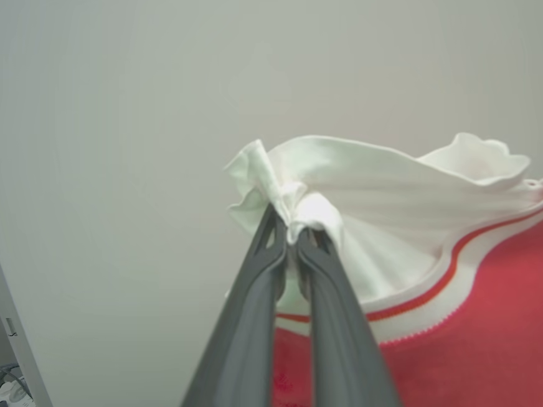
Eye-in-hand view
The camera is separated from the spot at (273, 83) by 35 cm.
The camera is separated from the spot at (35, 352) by 47 cm.
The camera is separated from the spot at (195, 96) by 35 cm.
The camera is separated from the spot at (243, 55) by 33 cm.
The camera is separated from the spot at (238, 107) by 36 cm.
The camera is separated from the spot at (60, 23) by 31 cm.
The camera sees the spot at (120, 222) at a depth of 41 cm.
